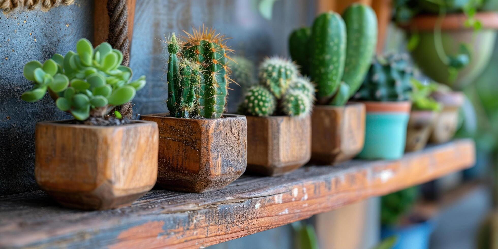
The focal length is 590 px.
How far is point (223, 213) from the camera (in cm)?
55.4
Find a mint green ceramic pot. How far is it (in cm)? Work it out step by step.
Location: (385, 129)
Opposite edges: (378, 158), (393, 101)
Size in pixels = sqrt((393 - 378)**2 + (158 - 101)**2) = 59 px
Actual size ~ 8.4 cm
Distance = focal length * actual size / size in pixels = 590 * 8.4 / 59 = 84.0 cm
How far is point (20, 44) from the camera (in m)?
0.578
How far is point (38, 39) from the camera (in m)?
0.590
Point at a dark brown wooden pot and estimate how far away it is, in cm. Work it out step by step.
Location: (96, 163)
Opposite edges: (35, 163), (157, 162)
Size in pixels = sqrt((157 - 35)**2 + (163 - 162)**2) = 122 px
Actual size ~ 10.0 cm
Distance = focal length * actual size / size in pixels = 590 * 10.0 / 122 = 48.4 cm
